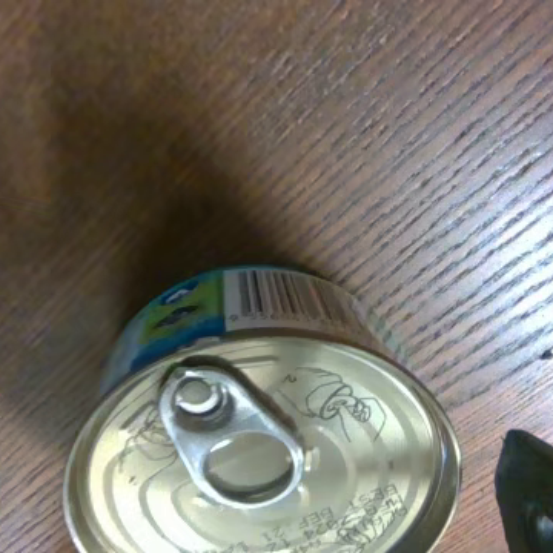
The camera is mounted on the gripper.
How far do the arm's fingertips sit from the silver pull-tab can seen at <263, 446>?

0.2 inches

